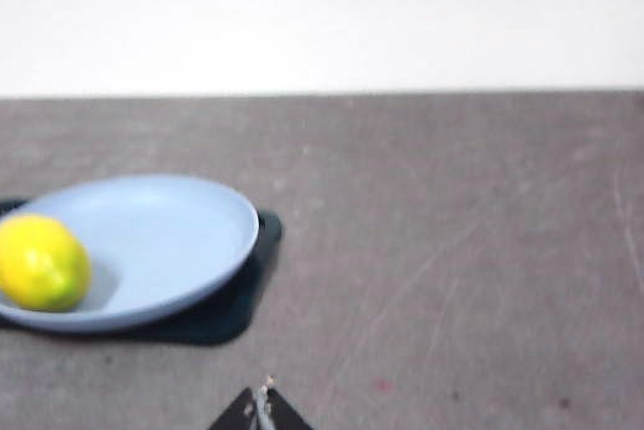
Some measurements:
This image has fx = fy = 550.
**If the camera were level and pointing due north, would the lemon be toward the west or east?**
West.

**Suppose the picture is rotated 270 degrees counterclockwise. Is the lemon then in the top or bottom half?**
Top.

